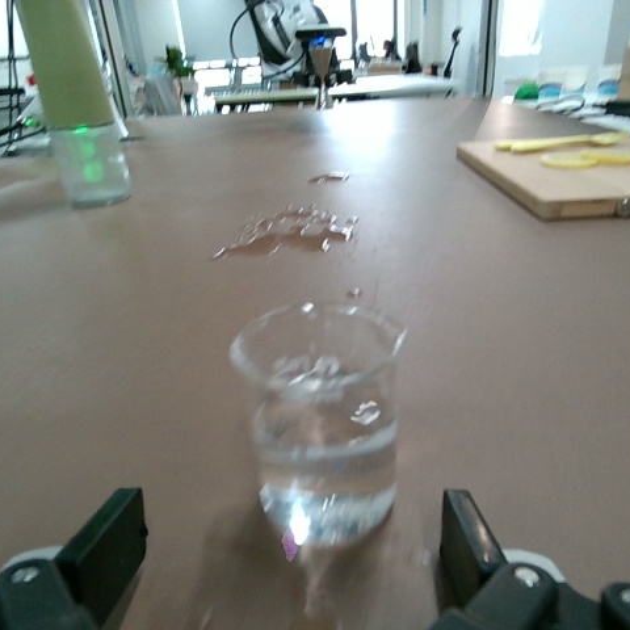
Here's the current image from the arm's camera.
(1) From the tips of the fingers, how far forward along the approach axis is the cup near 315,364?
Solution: Still 8.6 cm.
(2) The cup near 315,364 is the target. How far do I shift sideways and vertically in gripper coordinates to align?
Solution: You'd move 0.4 cm right and 2.7 cm up.
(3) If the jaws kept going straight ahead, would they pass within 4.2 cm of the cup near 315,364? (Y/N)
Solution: Y.
